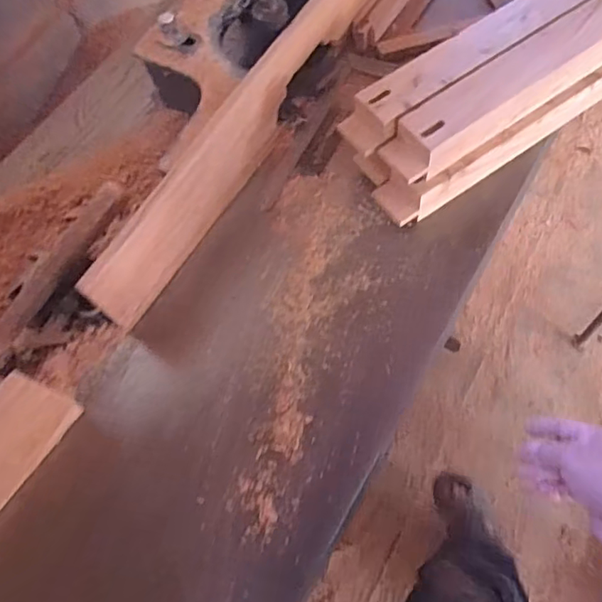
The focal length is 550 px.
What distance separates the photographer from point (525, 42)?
2.184 feet

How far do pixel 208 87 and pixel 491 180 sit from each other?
38.7 centimetres

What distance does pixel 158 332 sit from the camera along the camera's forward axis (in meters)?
0.699

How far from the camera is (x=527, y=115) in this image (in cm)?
67.8

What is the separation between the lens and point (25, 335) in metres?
0.693

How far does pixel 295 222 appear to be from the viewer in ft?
2.423

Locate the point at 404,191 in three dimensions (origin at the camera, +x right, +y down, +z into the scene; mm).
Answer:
(129, -138, 682)

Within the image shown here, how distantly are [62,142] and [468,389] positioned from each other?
1.080 meters

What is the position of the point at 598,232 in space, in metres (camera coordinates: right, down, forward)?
(0.855, -0.199, 1.552)

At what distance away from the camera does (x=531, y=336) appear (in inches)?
57.66

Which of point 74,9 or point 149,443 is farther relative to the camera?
point 74,9

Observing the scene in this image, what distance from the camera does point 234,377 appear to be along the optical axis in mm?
661

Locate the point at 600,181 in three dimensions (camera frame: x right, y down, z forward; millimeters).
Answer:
(900, -360, 1613)

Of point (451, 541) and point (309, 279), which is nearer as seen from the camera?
point (309, 279)

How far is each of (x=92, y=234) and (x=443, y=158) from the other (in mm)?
425

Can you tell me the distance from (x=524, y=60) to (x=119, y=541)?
2.362ft

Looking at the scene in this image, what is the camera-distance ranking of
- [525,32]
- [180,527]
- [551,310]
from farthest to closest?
[551,310]
[525,32]
[180,527]

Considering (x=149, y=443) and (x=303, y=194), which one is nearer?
(x=149, y=443)

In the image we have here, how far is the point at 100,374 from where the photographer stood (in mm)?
690

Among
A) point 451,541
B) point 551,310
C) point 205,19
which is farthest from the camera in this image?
point 551,310

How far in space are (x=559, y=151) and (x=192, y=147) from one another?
1.422 m

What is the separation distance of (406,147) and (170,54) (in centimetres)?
33.8

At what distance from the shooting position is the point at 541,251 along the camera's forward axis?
156.2 cm
